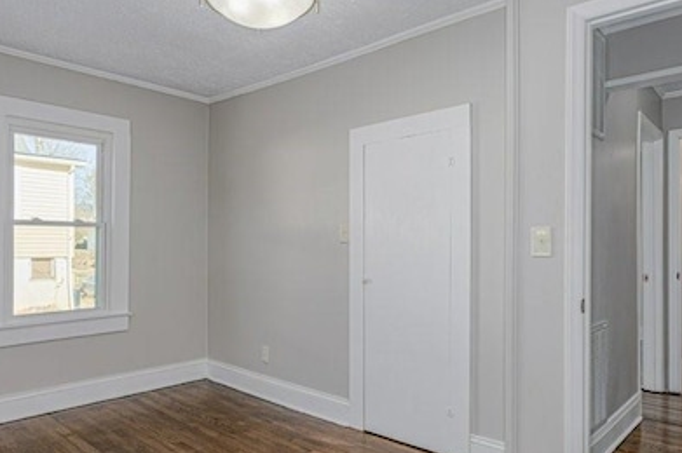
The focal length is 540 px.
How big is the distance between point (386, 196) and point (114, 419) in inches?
96.0

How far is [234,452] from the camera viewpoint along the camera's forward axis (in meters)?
3.12

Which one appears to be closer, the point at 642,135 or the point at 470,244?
the point at 470,244

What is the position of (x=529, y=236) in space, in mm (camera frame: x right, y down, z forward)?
(839, 45, 2409)

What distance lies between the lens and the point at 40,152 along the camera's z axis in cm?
393

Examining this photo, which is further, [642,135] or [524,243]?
[642,135]

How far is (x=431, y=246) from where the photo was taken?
3239 millimetres

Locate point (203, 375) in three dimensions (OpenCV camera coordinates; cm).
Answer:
(-124, 135, 477)

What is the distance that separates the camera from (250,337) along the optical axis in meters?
4.44

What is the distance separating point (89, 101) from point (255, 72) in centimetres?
129

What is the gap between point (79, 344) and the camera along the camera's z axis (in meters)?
4.03

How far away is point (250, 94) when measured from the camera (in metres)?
4.53

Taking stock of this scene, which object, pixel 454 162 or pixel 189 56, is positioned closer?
pixel 454 162

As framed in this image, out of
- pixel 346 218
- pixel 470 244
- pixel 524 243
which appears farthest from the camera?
pixel 346 218

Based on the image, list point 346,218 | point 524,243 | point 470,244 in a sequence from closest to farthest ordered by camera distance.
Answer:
point 524,243 → point 470,244 → point 346,218

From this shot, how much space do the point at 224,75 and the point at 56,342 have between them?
237cm

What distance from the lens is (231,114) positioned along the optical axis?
4709mm

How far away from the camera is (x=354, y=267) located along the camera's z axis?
3.65 meters

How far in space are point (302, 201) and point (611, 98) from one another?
218 centimetres

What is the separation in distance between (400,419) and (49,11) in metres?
3.19

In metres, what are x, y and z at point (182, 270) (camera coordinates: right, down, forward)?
(-1.40, 0.40, 4.71)

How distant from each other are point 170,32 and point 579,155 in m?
2.52

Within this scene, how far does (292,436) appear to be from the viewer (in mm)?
3407
